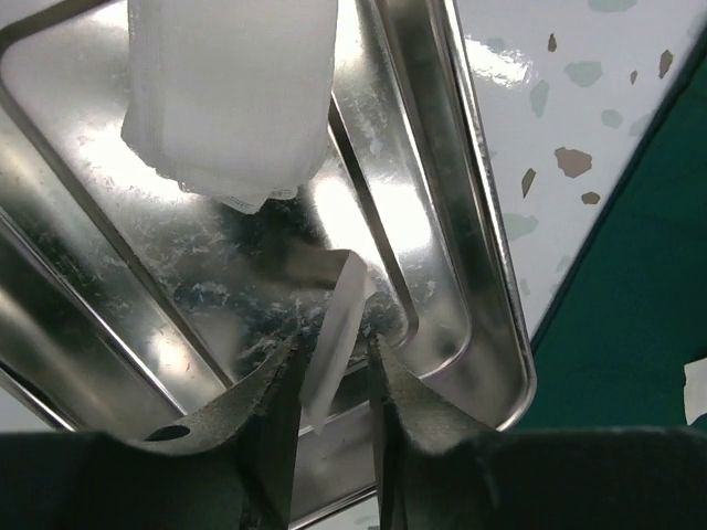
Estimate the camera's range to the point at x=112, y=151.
14.3cm
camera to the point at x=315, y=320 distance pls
19.1cm
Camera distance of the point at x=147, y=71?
11.6cm
